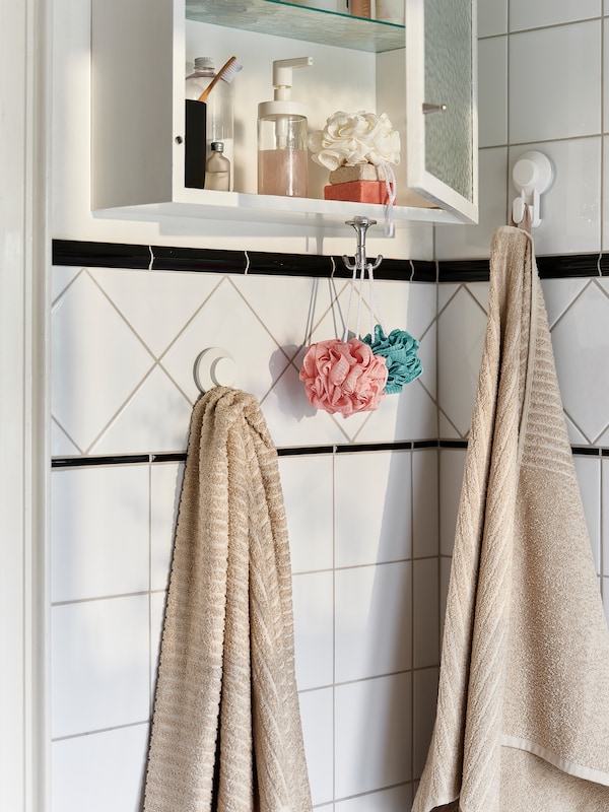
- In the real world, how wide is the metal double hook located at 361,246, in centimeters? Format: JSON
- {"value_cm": 5.2}
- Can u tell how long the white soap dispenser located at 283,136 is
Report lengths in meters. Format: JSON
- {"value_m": 0.176}
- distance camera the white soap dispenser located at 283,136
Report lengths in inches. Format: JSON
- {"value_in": 83.0}
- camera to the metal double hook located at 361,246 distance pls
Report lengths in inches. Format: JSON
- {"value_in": 88.2}
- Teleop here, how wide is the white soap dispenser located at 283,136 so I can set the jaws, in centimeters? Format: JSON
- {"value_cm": 6.2}
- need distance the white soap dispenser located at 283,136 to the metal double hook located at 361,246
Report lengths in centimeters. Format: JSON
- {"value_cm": 21.4}
